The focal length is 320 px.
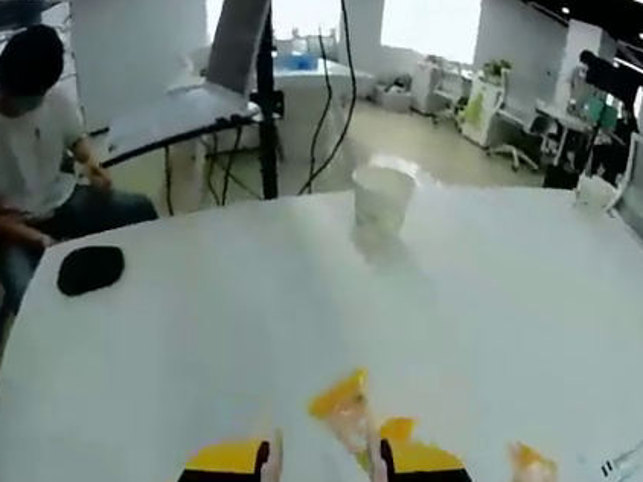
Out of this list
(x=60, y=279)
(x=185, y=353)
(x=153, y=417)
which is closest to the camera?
(x=153, y=417)

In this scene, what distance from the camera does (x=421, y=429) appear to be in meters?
0.213

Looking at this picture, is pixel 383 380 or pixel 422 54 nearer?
pixel 383 380

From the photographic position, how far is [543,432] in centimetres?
20.0

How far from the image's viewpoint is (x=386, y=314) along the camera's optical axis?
309 millimetres

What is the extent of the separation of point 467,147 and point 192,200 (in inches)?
111.28

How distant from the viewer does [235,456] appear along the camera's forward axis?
0.078 m

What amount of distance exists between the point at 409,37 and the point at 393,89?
36.85 inches

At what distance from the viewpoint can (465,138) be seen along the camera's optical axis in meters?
3.467

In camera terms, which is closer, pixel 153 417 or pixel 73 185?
pixel 153 417

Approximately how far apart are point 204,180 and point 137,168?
0.863m

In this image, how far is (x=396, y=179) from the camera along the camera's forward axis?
368 mm

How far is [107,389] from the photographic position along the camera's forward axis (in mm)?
221

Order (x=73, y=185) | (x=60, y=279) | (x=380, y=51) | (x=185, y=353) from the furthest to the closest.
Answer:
(x=380, y=51) → (x=73, y=185) → (x=60, y=279) → (x=185, y=353)

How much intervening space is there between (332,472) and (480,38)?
5812mm

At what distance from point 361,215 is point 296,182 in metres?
1.730

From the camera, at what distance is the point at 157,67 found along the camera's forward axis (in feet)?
10.513

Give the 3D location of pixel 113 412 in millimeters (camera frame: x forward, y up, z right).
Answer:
(204, -138, -181)

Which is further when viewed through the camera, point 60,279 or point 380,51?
point 380,51

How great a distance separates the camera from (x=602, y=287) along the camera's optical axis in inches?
14.34

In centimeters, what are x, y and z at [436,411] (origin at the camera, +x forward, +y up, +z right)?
(22.6, -13.7, 9.6)

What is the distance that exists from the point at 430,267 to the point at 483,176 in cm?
265.3

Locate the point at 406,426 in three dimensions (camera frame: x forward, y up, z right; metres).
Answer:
(0.203, -0.135, 0.063)
